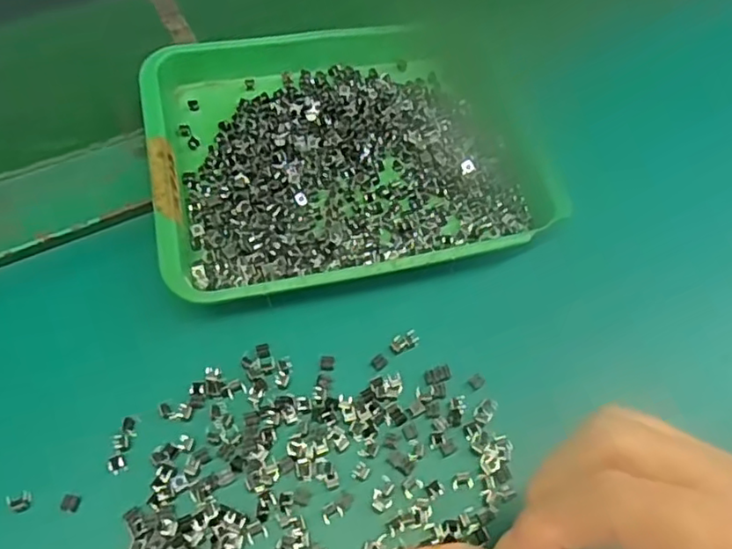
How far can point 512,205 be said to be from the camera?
1.164 feet

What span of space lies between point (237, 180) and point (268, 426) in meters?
0.136

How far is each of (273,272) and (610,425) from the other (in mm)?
185

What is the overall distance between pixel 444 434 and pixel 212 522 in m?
0.109

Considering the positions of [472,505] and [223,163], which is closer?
[472,505]

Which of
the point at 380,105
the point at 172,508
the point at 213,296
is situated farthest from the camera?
the point at 380,105

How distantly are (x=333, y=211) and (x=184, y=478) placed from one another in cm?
15.5

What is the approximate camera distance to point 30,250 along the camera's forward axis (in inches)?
13.00

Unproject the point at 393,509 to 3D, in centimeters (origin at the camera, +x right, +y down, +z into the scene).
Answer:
(1.2, 10.2, 27.2)

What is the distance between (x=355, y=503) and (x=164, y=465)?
0.085m

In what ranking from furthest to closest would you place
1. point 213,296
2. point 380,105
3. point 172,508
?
1. point 380,105
2. point 213,296
3. point 172,508

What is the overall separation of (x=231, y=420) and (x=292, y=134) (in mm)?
165

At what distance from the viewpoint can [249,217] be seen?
0.337 m

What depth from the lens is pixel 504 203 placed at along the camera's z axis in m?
0.355

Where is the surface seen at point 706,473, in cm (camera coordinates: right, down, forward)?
(10.0, 5.8, 18.3)

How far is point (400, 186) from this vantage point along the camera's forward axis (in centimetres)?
35.6

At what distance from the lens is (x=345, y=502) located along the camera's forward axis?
10.73 inches

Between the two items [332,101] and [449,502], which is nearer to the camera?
[449,502]

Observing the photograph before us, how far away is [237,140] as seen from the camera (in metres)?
0.356

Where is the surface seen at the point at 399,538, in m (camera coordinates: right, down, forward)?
(0.014, 0.111, 0.264)

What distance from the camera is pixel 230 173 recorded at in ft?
1.143

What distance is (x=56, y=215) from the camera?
0.340 metres

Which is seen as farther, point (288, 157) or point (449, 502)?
point (288, 157)
